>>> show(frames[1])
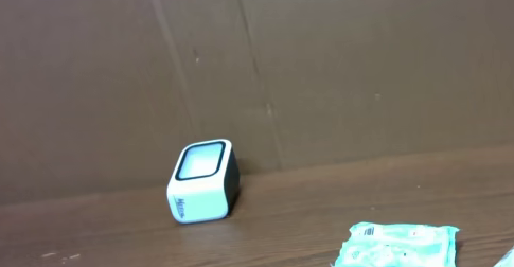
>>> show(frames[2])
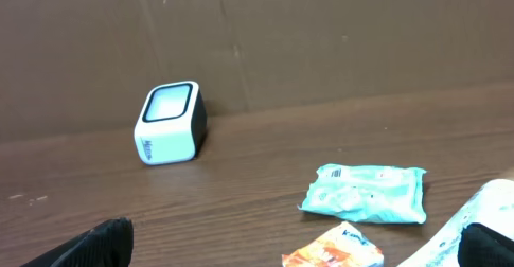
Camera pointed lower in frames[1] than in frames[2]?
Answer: no
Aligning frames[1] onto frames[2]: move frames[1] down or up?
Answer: up
